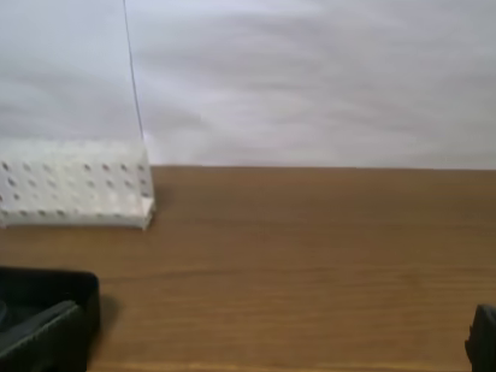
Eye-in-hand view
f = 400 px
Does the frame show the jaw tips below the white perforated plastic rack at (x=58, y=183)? yes
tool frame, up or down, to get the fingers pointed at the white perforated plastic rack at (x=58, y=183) down
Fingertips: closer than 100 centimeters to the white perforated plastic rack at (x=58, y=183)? yes
